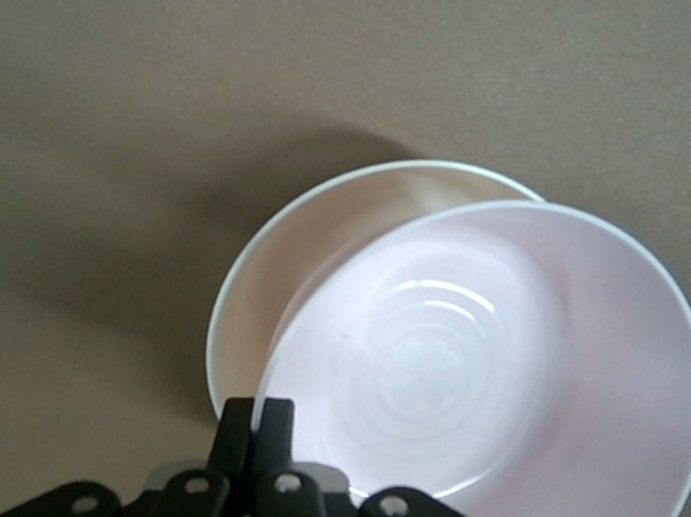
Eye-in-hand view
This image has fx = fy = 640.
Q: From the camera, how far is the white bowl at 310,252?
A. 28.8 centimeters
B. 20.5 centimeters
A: B
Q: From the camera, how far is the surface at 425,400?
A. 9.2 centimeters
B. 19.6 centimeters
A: B
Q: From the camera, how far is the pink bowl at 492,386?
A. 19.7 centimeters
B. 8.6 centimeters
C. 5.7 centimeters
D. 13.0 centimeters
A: A
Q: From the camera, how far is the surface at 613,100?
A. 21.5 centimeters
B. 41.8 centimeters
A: A
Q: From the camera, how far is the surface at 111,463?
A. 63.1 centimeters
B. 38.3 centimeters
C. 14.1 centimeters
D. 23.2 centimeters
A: D
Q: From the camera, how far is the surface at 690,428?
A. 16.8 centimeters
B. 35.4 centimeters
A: A
